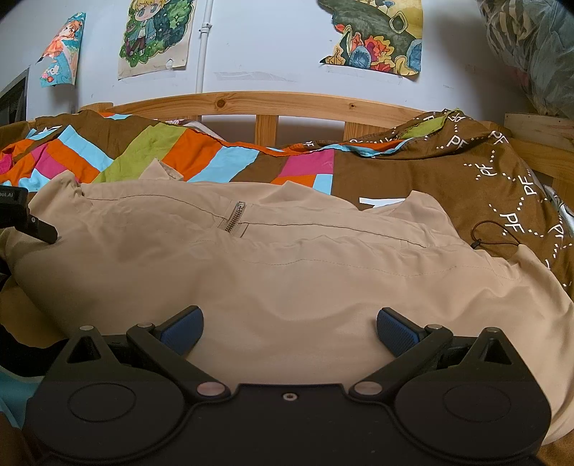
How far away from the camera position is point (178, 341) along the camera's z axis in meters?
0.107

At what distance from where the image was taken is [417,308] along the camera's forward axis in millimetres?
169

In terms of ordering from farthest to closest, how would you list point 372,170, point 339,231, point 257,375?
point 372,170 > point 339,231 > point 257,375

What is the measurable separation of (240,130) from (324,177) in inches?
10.99

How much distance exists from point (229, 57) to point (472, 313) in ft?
2.289

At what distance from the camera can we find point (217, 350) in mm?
138

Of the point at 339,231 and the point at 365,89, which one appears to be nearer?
the point at 339,231

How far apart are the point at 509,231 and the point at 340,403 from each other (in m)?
0.301

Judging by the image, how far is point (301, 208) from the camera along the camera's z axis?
25.5cm

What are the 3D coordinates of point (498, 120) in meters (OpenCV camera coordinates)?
(0.529, -0.329, 0.482)

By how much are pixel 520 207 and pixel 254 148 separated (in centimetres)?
47.4

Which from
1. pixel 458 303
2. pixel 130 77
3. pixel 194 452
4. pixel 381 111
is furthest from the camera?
pixel 130 77

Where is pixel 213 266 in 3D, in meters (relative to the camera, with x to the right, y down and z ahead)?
(-0.059, 0.014, 0.196)

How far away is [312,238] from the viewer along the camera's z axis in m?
0.226

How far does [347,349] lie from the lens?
143 mm

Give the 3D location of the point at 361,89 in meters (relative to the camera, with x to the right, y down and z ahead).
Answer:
(0.157, -0.363, 0.528)

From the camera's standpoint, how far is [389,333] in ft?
0.413

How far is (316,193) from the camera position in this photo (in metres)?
0.286

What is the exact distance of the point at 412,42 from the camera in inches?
17.73

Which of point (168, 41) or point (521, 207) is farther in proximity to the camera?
point (168, 41)

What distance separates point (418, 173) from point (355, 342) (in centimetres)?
31.4

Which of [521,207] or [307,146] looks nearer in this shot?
[521,207]

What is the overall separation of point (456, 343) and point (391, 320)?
46 mm
